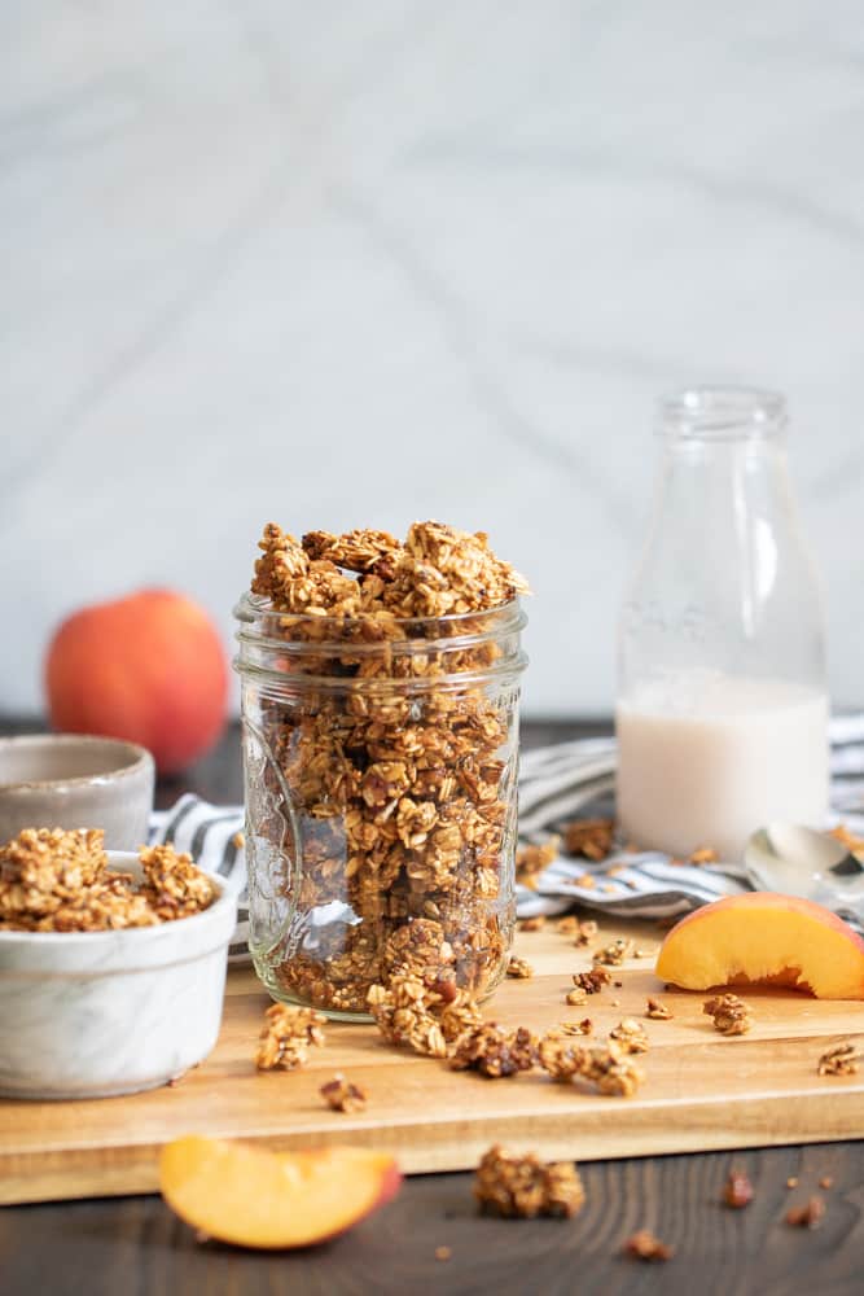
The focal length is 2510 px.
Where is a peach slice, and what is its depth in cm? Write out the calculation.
Location: (273, 1190)
Edge pixels: (159, 1185), (395, 1192)
Apparent span = sqrt((395 - 159)^2 + (1192 - 1185)^2) = 236 px
True span ≈ 5.7 cm
Depth = focal length * true span / apparent span = 2510 * 5.7 / 236 = 60.6 cm
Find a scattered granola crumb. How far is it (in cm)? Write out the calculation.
Location: (422, 1012)
Edge pixels: (367, 1002), (479, 1023)
Apparent span = sqrt((479 - 367)^2 + (1023 - 1002)^2) = 114 px
True span ≈ 3.2 cm
Depth = focal length * true span / apparent span = 2510 * 3.2 / 114 = 70.5 cm
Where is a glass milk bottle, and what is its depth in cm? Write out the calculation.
Location: (720, 640)
Edge pixels: (720, 854), (728, 388)
Apparent span = sqrt((728 - 720)^2 + (854 - 388)^2) = 466 px
True span ≈ 16.8 cm
Depth = focal length * true span / apparent span = 2510 * 16.8 / 466 = 90.5 cm
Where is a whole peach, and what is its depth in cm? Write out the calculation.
Location: (140, 675)
Edge pixels: (49, 644), (226, 704)
Apparent span = sqrt((226 - 49)^2 + (704 - 644)^2) = 187 px
True span ≈ 7.6 cm
Depth = focal length * true span / apparent span = 2510 * 7.6 / 187 = 102.0 cm
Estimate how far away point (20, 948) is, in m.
0.65
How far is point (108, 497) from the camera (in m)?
1.12
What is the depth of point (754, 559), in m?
0.90
